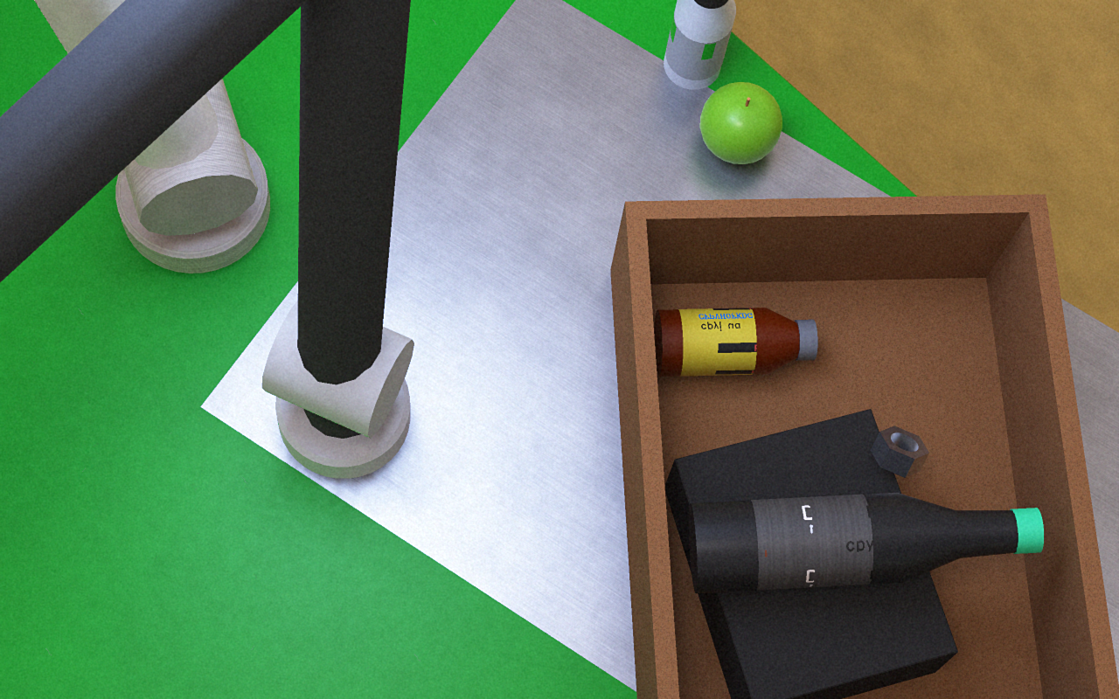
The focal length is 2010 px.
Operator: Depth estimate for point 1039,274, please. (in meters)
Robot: 1.40 metres
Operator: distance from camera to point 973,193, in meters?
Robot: 2.12 metres
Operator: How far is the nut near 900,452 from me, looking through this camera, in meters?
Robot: 1.37 metres
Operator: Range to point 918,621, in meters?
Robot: 1.36 metres
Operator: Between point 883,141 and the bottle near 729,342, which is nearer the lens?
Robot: the bottle near 729,342
